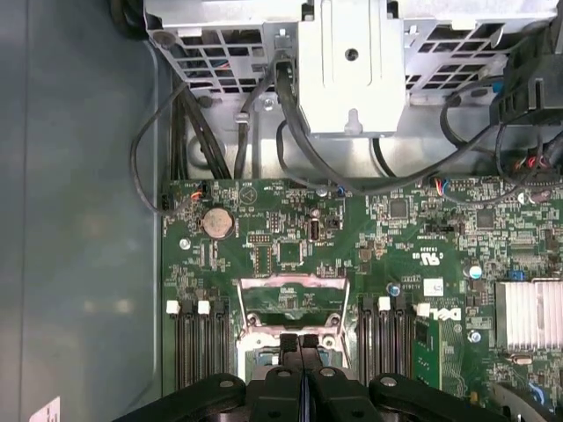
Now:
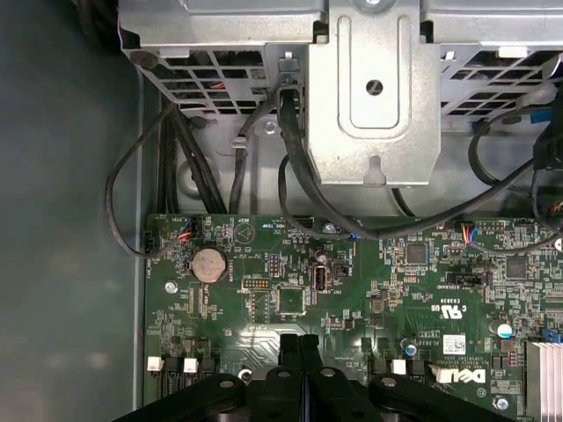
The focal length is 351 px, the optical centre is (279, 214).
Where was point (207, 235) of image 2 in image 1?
[215, 197]
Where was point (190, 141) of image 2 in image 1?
[199, 116]
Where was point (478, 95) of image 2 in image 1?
[445, 68]
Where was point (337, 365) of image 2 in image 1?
[331, 310]
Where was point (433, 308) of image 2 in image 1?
[414, 256]
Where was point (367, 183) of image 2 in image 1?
[347, 130]
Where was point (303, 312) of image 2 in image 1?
[301, 262]
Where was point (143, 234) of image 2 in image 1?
[160, 196]
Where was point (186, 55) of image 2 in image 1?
[199, 34]
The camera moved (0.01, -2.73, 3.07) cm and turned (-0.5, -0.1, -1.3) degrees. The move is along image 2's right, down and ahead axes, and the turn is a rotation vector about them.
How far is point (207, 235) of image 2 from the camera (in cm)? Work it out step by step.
Match in image 1: (215, 197)
Lens distortion: small
Without the rotation = (215, 197) rotated by (0.5, 0.1, 1.3) degrees = (216, 192)
Disparity in y = 192 - 235 = -43 px
Pixels from centre = 192 - 214 = -22 px
Depth = (focal length * move down - pixels from centre * move ahead) / disparity = (351 * (-2.73) - (-22) * 3.07) / (-43) = (-958.23 - (-67.54)) / (-43) = -890.69 / (-43) = 20.7 cm
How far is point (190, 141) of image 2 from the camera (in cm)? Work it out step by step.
Match in image 1: (199, 116)
Lens distortion: small
Without the rotation = (199, 116) rotated by (0.5, 0.1, 1.3) degrees = (202, 111)
Disparity in y = 111 - 141 = -30 px
Pixels from centre = 111 - 214 = -103 px
Depth = (focal length * move down - pixels from centre * move ahead) / disparity = (351 * (-2.73) - (-103) * 3.07) / (-30) = (-958.23 - (-316.21)) / (-30) = -642.02 / (-30) = 21.4 cm
